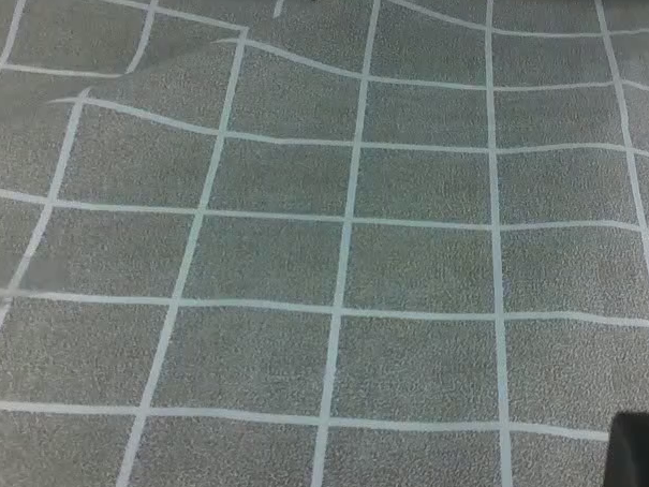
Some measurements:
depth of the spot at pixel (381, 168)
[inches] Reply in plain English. It's about 12.8 in away.
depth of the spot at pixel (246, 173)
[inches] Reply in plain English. It's about 12.8 in away.
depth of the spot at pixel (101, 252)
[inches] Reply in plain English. It's about 11.8 in away.
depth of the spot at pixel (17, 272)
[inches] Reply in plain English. It's about 11.6 in away.
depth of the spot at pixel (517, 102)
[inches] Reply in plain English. It's about 13.8 in away.
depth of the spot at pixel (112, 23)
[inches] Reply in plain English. It's about 15.7 in away.
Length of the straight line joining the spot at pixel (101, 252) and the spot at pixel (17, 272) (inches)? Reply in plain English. I get 1.0 in.
